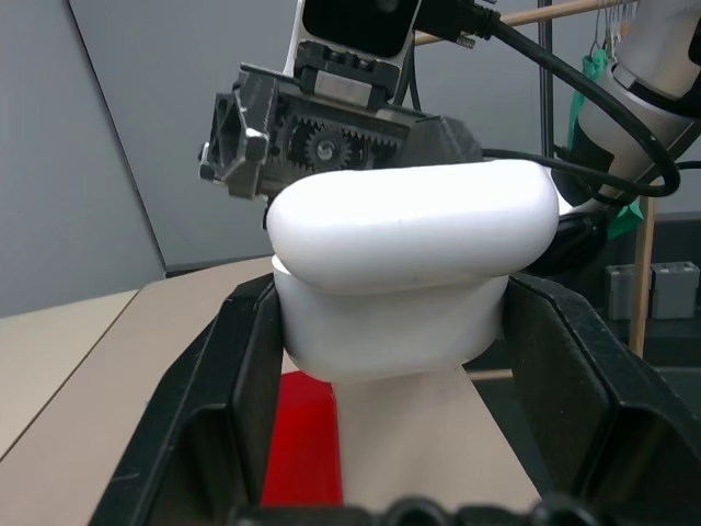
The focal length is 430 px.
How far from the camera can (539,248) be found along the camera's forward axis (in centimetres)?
7.2

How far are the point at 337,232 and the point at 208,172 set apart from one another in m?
0.100

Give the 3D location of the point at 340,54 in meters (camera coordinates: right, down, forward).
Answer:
(-0.004, -0.070, 0.142)

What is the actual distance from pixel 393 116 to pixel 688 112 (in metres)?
0.208

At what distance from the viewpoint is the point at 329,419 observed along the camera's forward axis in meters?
0.318

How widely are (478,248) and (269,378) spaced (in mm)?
45

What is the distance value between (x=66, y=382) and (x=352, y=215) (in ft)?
1.686

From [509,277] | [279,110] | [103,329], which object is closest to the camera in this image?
[509,277]

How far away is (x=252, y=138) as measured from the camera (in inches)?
4.77

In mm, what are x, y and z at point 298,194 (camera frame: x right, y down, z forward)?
(-8, -11, 69)

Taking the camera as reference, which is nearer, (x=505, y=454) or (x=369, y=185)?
(x=369, y=185)

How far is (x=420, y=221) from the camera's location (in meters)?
0.068

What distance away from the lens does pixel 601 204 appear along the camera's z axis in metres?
0.300

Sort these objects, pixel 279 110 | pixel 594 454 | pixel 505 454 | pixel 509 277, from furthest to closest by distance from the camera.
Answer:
pixel 505 454 > pixel 279 110 > pixel 509 277 > pixel 594 454

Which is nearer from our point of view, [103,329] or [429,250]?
[429,250]

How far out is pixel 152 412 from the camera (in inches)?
2.40

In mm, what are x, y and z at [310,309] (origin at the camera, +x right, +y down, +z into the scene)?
(-8, 9, 85)

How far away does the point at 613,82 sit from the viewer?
0.263m

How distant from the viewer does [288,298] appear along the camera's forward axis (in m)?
0.087

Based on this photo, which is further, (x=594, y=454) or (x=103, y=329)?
(x=103, y=329)

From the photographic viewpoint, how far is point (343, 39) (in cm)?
14.3

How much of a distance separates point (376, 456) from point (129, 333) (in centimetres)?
39.5

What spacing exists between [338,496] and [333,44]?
23.8cm
